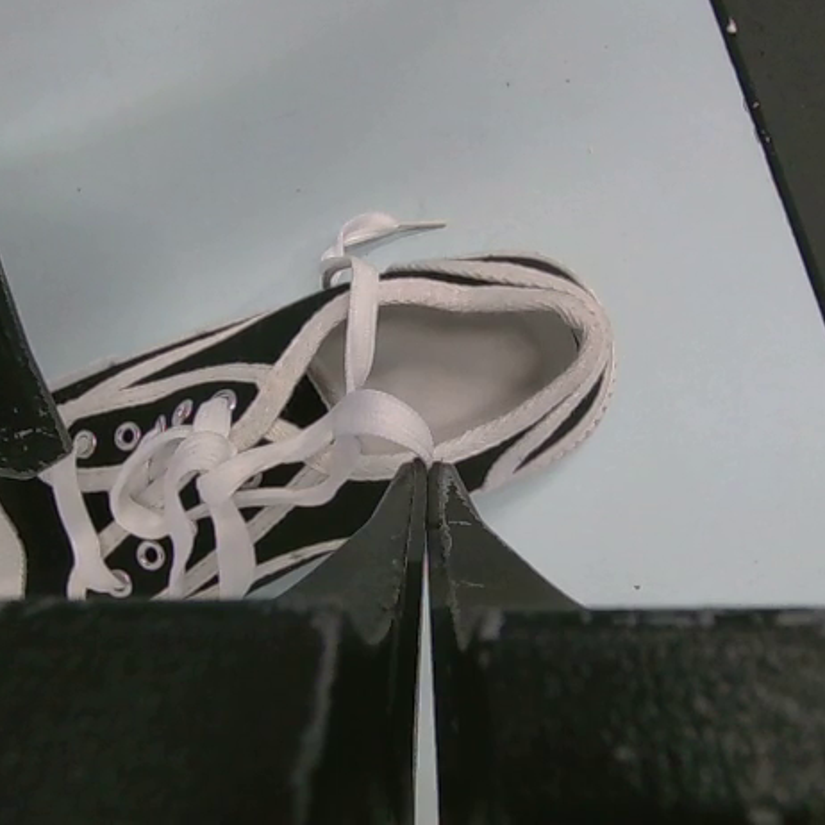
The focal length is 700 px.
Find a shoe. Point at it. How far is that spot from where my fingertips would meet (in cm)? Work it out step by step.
Where the fingertips would meet: at (426, 484), depth ≈ 14.9 cm
Shoe: at (236, 449), depth ≈ 17.7 cm
Ahead = object depth − fingertip depth = 17.7 − 14.9 = 2.8 cm
Right of the fingertips ≈ -4.8 cm
Down from the fingertips ≈ -0.6 cm
Total distance = √(ahead² + right² + down²) = √(2.8² + (-4.8)² + (-0.6)²) = 5.6 cm
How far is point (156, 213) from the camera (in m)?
0.262
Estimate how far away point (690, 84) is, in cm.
26.7
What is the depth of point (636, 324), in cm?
26.2
